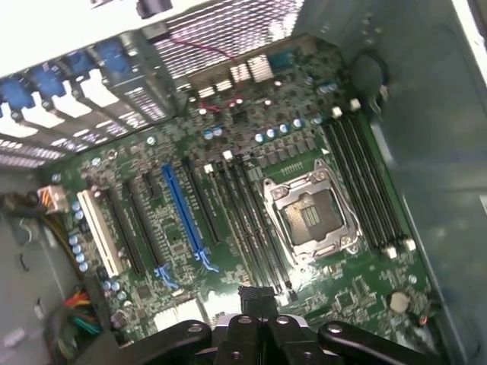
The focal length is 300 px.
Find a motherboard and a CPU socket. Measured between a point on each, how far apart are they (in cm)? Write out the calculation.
Motherboard: at (262, 188), depth ≈ 30.3 cm
CPU socket: at (312, 214), depth ≈ 30.3 cm
Offset in the image plane ≈ 5.7 cm
Depth offset = 30.3 − 30.3 = 0.0 cm
Total distance = √(offset in the image plane² + depth offset²) = √(5.7² + 0.0²) = 5.7 cm
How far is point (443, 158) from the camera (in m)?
0.227
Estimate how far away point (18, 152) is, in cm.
23.7
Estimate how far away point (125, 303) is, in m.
0.297
